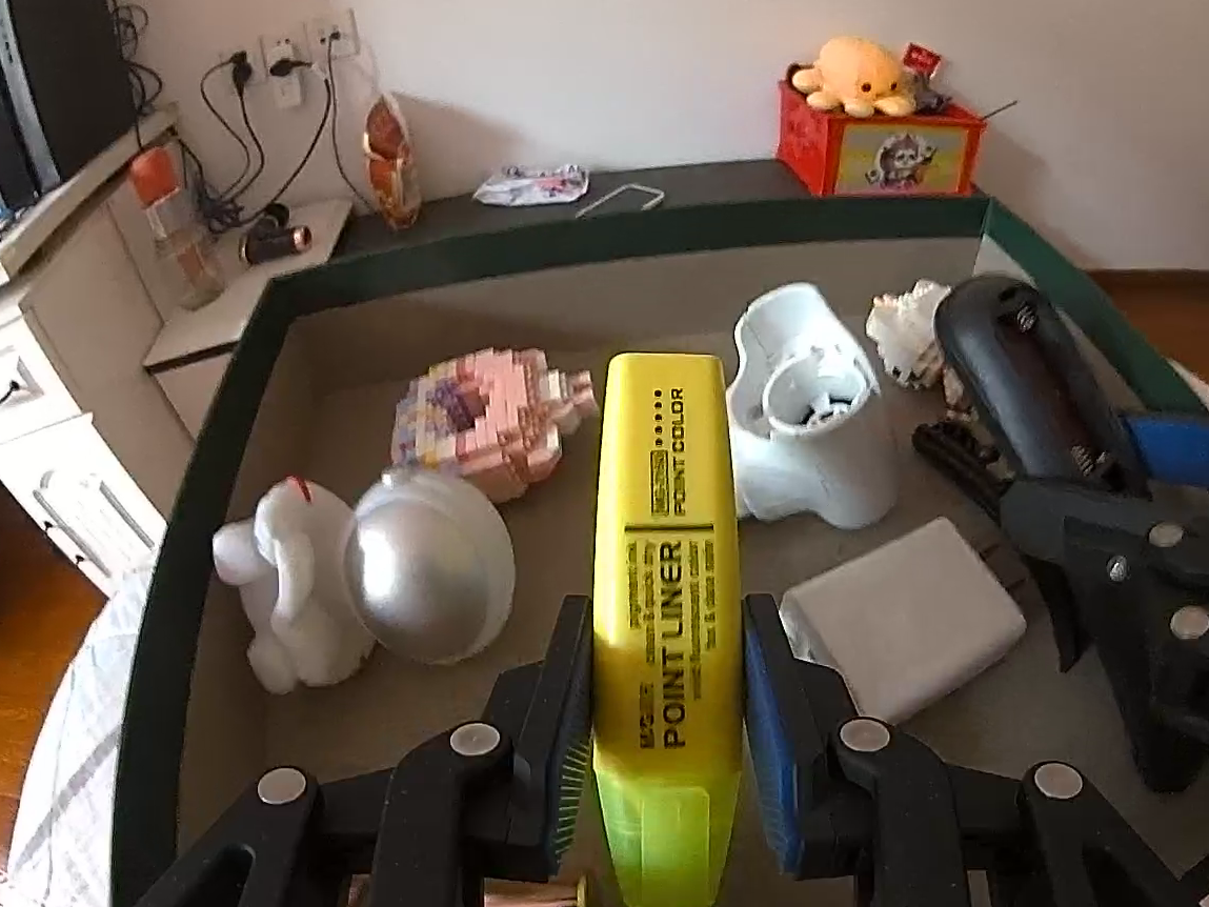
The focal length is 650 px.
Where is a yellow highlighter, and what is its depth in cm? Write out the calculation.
Pixel: (667, 557)
Edges: (593, 635), (741, 635)
Size in pixels = 741 - 593 = 148 px
Physical size ≈ 2.4 cm
Depth = focal length × physical size / size in pixels = 650 × 2.4 / 148 = 10.5 cm
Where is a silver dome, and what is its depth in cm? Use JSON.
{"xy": [436, 578], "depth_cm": 13.6}
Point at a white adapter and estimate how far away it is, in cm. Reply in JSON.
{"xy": [899, 620], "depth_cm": 13.8}
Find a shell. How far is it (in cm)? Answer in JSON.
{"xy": [904, 324], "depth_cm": 21.0}
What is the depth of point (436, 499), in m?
0.14
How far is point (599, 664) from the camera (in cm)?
10.1
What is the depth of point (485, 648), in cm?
15.7
